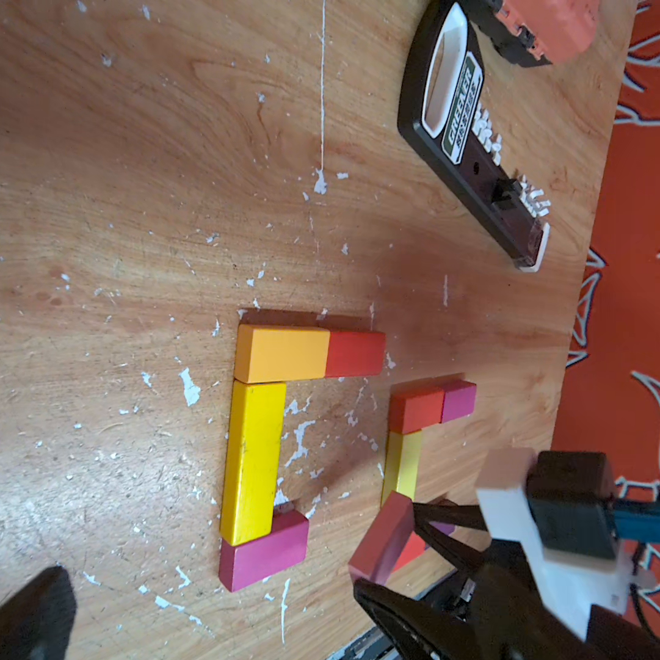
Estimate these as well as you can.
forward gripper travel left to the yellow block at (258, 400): 134mm
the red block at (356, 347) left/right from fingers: 58mm to the right
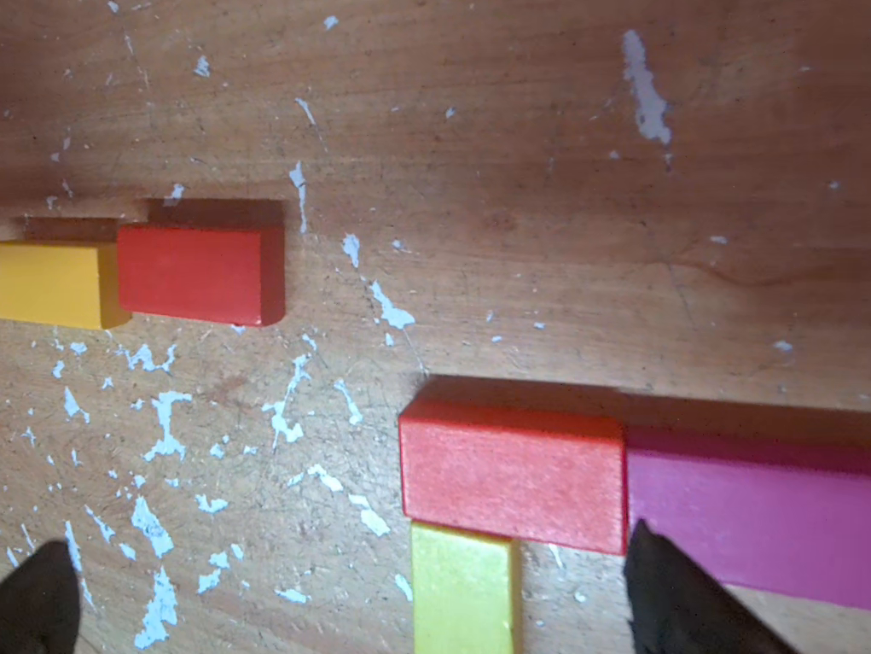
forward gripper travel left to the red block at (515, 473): 49mm
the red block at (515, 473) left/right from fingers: 42mm to the right
